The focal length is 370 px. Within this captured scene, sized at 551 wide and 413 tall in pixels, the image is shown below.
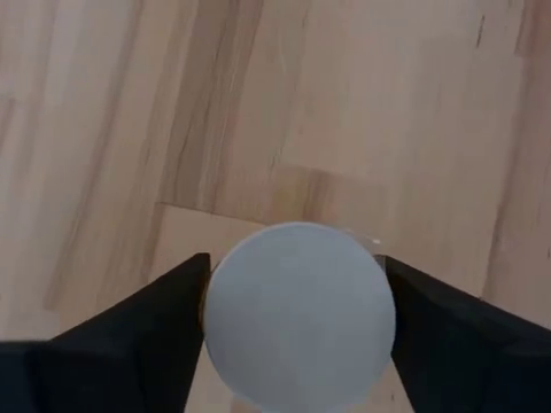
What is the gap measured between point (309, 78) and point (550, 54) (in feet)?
0.341

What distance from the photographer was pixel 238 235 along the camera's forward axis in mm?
151

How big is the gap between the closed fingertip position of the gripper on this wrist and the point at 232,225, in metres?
0.050

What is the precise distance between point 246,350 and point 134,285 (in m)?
0.084

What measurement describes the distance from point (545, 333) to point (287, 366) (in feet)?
0.160

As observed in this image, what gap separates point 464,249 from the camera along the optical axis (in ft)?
0.510

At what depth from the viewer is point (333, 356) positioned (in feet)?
0.267

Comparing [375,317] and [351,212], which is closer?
[375,317]

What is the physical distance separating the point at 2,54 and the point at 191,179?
0.309 feet

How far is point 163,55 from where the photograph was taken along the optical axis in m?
0.153

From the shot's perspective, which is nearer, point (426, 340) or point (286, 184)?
point (426, 340)

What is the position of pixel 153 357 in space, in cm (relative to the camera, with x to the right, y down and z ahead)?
(-2.1, 2.5, 6.1)

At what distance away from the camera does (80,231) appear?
14.8 cm

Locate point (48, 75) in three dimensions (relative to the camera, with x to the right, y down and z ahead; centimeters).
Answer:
(-9.4, -5.4, 15.0)

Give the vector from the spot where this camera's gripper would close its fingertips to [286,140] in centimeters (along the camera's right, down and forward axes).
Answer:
(-0.2, -4.7, 4.4)

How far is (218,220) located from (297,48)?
7.9 cm

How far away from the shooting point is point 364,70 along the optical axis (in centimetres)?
15.7

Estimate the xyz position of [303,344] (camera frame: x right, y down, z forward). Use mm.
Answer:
(6, 30, 81)

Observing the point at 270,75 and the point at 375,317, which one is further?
the point at 270,75

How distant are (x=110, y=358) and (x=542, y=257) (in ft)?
0.563

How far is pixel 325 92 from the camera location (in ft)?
0.510

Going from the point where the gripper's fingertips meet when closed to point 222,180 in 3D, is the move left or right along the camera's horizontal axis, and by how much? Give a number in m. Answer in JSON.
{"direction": "left", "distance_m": 0.029}

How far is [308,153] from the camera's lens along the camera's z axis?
0.505 feet

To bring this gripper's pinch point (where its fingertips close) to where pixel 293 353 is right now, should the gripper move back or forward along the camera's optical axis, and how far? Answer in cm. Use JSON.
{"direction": "back", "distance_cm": 2.8}

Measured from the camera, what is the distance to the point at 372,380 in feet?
0.268
